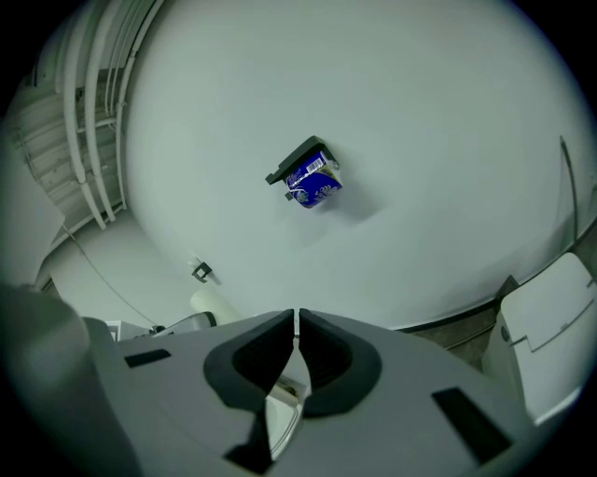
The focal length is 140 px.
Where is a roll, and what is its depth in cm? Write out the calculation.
Position in the image: (313, 184)
Endpoints: (302, 164), (329, 196)
Apparent span = √((329 − 302)² + (196 − 164)²) = 42 px
Actual span ≈ 9.2 cm
Distance from the camera = focal length × actual span / apparent span = 140 × 9.2 / 42 = 30.7 cm
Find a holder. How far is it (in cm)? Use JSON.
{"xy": [296, 157], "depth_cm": 30.2}
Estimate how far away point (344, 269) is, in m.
0.556
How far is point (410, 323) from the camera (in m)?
0.621
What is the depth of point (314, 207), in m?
0.455
